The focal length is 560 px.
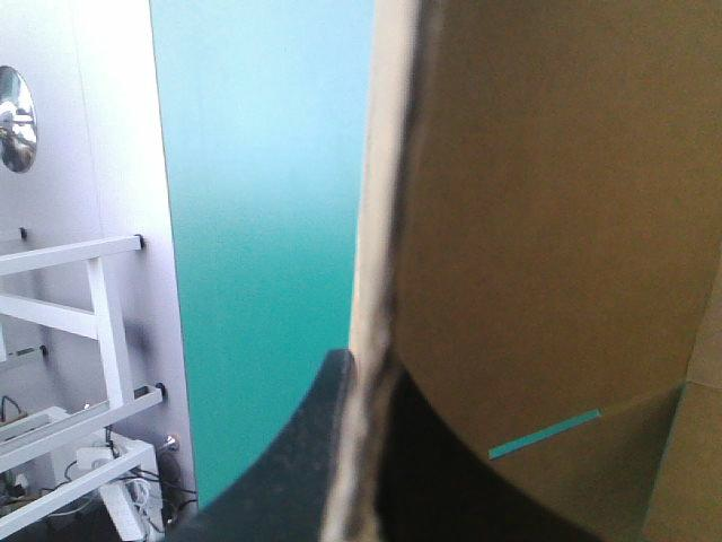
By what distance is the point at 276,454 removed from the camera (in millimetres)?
78

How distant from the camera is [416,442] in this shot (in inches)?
3.17

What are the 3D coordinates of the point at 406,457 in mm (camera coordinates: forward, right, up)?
(76, 7, -29)

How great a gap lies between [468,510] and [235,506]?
2.7cm

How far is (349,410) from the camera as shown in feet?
0.302

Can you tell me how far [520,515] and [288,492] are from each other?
0.088 feet

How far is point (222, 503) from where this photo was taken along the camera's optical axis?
67 millimetres

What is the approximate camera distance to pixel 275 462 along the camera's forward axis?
2.98 inches

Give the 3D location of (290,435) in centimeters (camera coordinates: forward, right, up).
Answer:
(8.3, -1.0, -2.9)

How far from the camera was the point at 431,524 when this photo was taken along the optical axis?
0.197 ft

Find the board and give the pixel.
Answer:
[543, 225]

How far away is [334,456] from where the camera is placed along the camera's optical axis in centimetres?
7.7

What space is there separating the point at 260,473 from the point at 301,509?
1.1 centimetres

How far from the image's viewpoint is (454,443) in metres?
0.081
